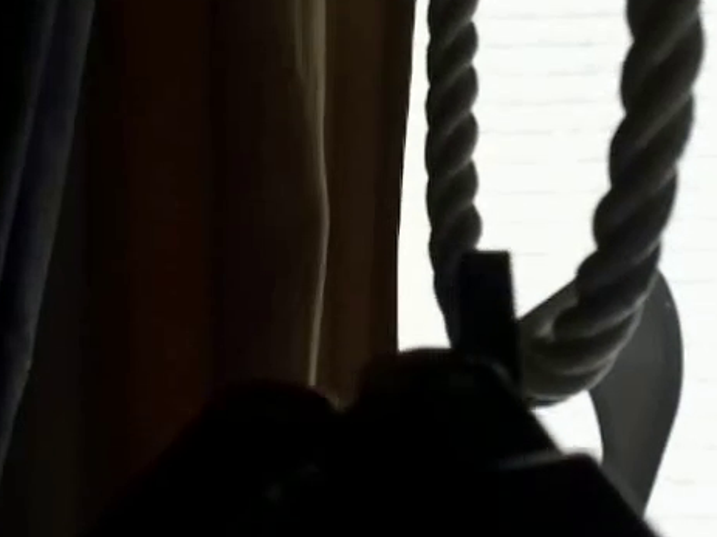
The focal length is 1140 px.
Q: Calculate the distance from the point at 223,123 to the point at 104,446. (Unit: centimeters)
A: 22.0 centimeters
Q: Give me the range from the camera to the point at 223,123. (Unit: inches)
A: 28.3 inches
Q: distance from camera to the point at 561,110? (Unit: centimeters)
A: 84.3 centimeters
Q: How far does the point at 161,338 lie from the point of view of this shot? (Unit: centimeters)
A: 74.9 centimeters
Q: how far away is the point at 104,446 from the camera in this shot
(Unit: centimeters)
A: 74.9 centimeters
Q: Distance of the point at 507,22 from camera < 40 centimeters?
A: No
